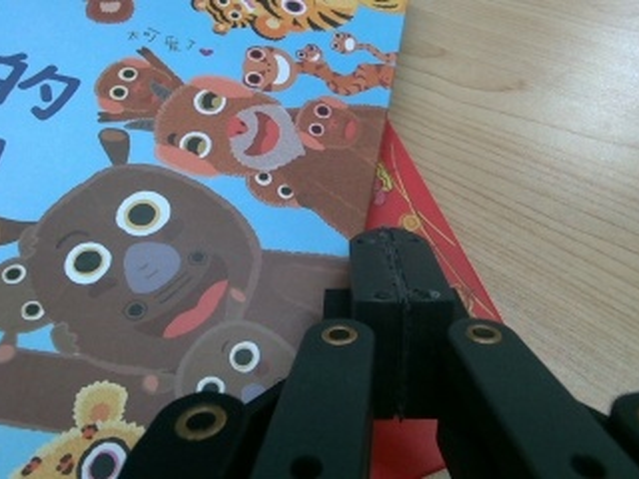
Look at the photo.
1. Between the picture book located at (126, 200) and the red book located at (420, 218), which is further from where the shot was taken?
the red book
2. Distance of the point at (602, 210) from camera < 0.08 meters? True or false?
false
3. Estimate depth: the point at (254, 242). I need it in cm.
9.4 centimeters
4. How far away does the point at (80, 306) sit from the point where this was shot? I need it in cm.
8.7 centimeters
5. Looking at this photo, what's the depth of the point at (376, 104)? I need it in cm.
13.2 centimeters
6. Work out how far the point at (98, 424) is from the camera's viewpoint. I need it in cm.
7.8 centimeters
